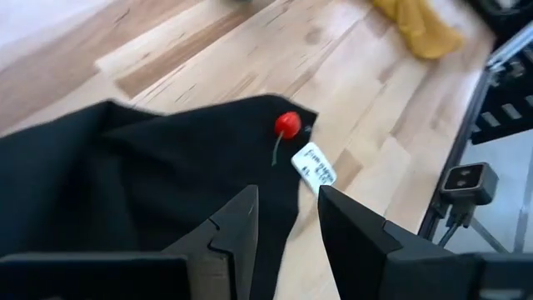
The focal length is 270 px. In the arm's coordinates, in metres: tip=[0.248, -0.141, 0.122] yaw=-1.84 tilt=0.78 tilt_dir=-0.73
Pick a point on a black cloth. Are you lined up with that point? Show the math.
Black cloth: at (119, 174)
Going straight down, the gripper lands at: (216, 223)
Error right in the image ≈ -0.075 m
Error up in the image ≈ 0.029 m
Image right, in the arm's axes = (cos(yaw), sin(yaw)) = (cos(-1.84), sin(-1.84)) = (-0.266, -0.964)
Image up, in the arm's axes = (-sin(yaw), cos(yaw)) = (0.964, -0.266)
Move = error right × image right + error up × image up = -0.075 × (-0.266, -0.964) + 0.029 × (0.964, -0.266) = (0.048, 0.065) m
Target = tip + move = (0.248, -0.141) + (0.048, 0.065) = (0.296, -0.076) m
Length of the move = √(0.048² + 0.065²) = 0.081 m
Lined up (within 0.02 m)? 0.081 ≥ 0.02, so no
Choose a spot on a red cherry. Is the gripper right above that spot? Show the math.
Red cherry: at (287, 126)
Going straight down, the gripper lands at: (216, 223)
Error right in the image ≈ 0.060 m
Error up in the image ≈ 0.092 m
Image right, in the arm's axes = (cos(yaw), sin(yaw)) = (cos(-1.84), sin(-1.84)) = (-0.266, -0.964)
Image up, in the arm's axes = (-sin(yaw), cos(yaw)) = (0.964, -0.266)
Move = error right × image right + error up × image up = 0.060 × (-0.266, -0.964) + 0.092 × (0.964, -0.266) = (0.073, -0.082) m
Target = tip + move = (0.248, -0.141) + (0.073, -0.082) = (0.321, -0.223) m
Length of the move = √(0.073² + (-0.082)²) = 0.110 m
Lined up (within 0.02 m)? 0.110 ≥ 0.02, so no
